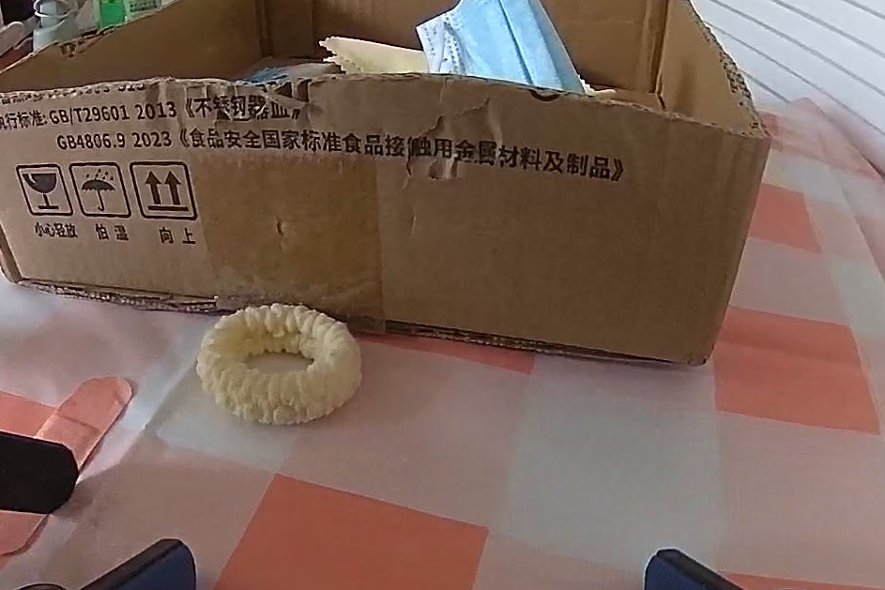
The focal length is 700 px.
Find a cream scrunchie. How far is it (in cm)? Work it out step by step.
Location: (292, 397)
Endpoints: (197, 364), (360, 364)
Apparent size = 360 - 197 = 163 px
Real size ~ 4.7 cm
Depth = focal length * real size / apparent size = 700 * 4.7 / 163 = 20.2 cm
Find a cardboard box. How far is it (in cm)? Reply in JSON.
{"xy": [411, 203], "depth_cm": 18.1}
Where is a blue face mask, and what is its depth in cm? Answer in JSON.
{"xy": [500, 33], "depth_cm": 22.5}
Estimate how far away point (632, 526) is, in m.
0.165
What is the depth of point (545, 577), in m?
0.156
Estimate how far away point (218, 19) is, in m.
0.340
